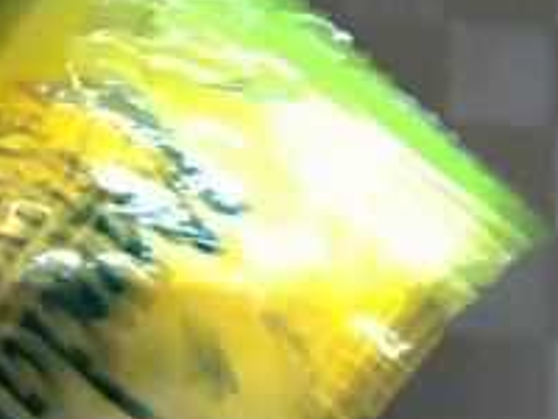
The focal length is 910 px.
[request] Camera-to-yellow-green foil wrapper at pixel (x=118, y=305) range, in cm? Digits only.
[reply] 8.2
[request] Check whether the point at (x=436, y=90) lies at a greater depth than the point at (x=110, y=314).
[reply] Yes.
[request] How far off is the point at (x=90, y=238) from whoever took this picture, in cm? Digits only.
[reply] 8.3
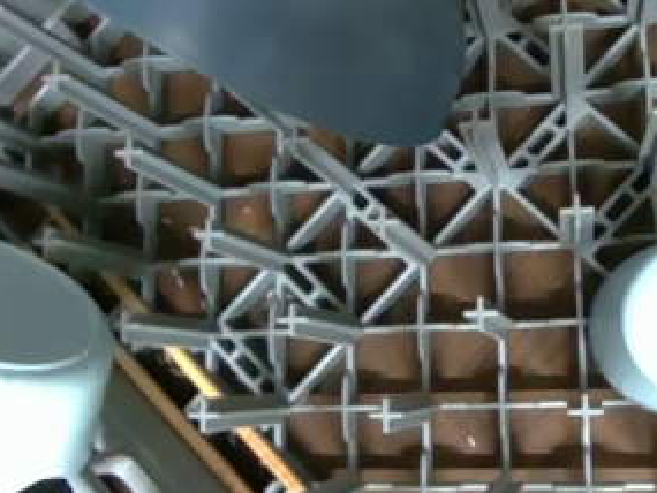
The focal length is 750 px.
[request] Camera-to-point at (x=245, y=360) range, in cm? Digits only.
[reply] 39.2
[request] Check whether the chopsticks at pixel (x=206, y=452) lies at a greater depth than the point at (x=63, y=130).
[reply] No.
[request] How far off is the point at (x=554, y=226) from whoever took this picture, in cm? Digits only.
[reply] 34.7
